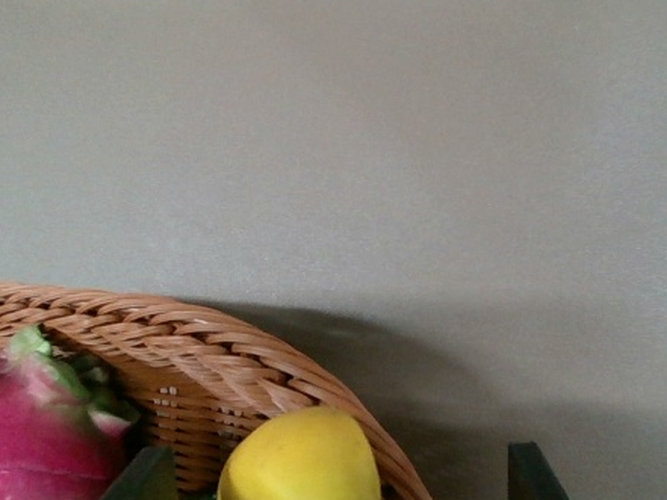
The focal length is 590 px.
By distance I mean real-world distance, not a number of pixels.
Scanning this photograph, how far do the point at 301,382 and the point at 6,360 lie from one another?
132 millimetres

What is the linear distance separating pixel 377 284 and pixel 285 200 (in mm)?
59

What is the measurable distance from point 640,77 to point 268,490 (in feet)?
0.635

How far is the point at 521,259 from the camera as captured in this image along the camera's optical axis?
22.3 cm

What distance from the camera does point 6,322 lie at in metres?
0.245

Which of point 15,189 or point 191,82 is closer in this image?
point 191,82

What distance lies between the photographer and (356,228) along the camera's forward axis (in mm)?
253

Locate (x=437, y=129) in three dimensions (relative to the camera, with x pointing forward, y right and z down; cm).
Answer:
(24.3, 4.4, -5.1)

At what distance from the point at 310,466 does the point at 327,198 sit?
0.149 metres

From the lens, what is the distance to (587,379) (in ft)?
0.684

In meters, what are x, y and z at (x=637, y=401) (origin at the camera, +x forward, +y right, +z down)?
(0.201, 0.109, 0.054)

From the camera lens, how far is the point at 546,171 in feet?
0.729

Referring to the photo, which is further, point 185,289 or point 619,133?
point 185,289

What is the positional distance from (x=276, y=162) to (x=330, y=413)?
155 millimetres

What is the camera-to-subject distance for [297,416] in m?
0.142

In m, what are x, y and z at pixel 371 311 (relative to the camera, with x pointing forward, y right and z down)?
(0.246, 0.016, 0.026)

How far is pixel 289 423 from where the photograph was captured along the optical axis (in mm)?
139

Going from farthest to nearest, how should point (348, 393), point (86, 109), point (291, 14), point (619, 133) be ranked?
1. point (86, 109)
2. point (291, 14)
3. point (619, 133)
4. point (348, 393)

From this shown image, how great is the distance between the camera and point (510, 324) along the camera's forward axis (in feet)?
0.729

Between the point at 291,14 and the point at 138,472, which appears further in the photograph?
the point at 291,14

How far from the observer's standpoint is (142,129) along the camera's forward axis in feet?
1.011

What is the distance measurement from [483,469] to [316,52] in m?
0.194

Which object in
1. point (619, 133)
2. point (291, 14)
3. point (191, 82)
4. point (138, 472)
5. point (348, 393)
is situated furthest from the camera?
point (191, 82)
